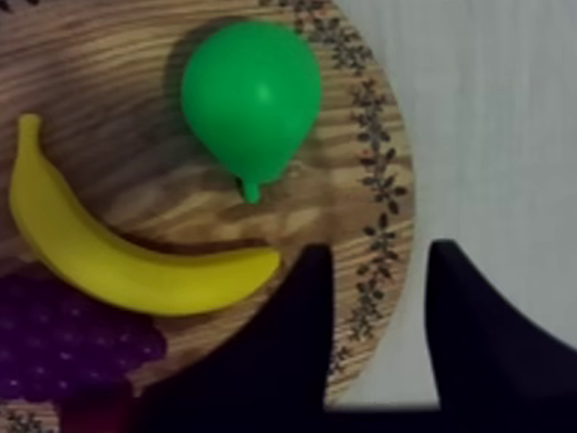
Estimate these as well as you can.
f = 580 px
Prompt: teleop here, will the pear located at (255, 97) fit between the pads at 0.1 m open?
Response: Yes.

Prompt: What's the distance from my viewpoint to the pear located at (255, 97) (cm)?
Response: Roughly 26.2 cm.

